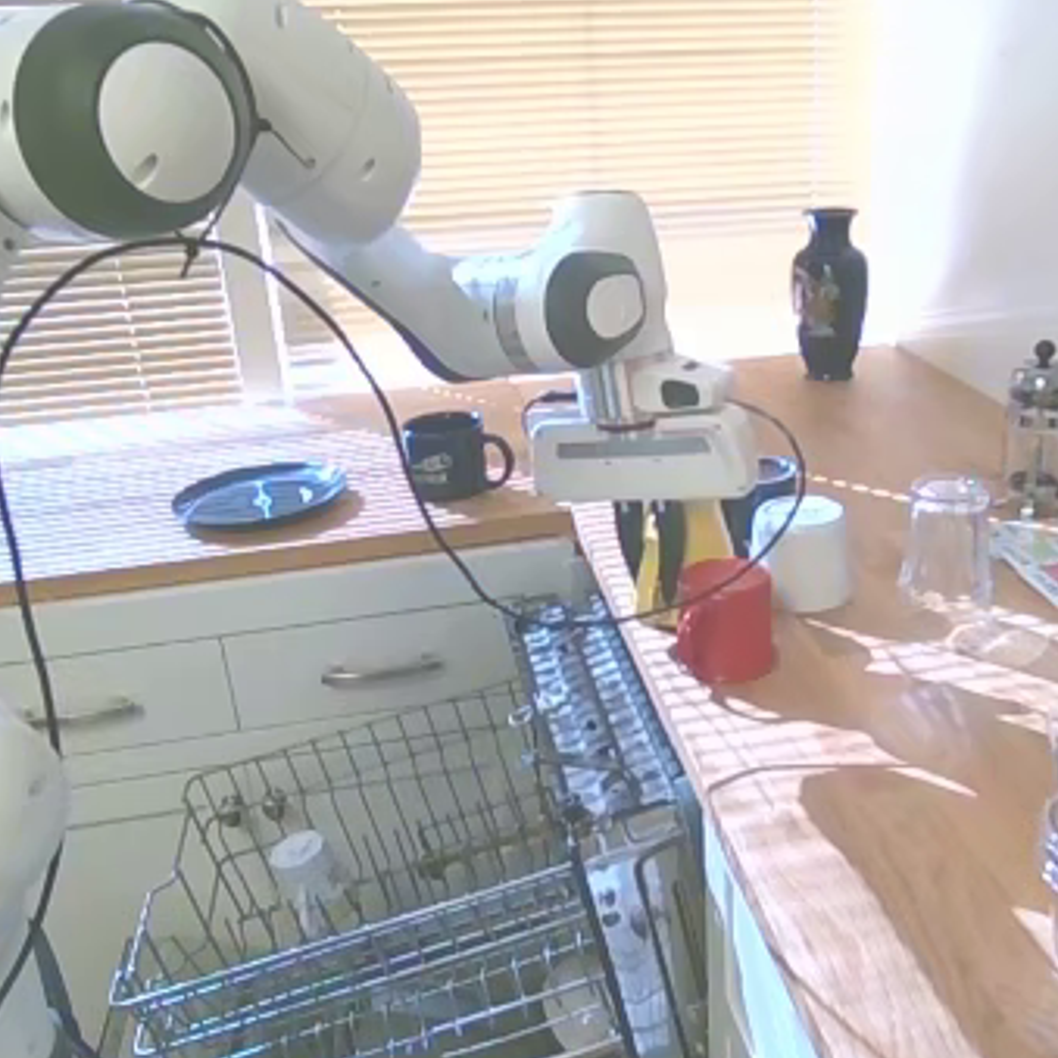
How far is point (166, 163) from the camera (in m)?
0.543
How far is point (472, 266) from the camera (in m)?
0.919
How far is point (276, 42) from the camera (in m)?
0.639
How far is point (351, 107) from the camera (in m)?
0.679
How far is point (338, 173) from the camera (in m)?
0.690
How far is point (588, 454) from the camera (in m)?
1.037
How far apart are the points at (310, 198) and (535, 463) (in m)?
0.399
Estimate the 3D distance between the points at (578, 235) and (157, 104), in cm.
41.5
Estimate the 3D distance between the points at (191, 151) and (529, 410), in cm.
52.9
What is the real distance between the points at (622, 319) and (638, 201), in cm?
11.2
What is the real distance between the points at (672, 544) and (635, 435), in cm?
10.6
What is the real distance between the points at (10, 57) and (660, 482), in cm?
59.1
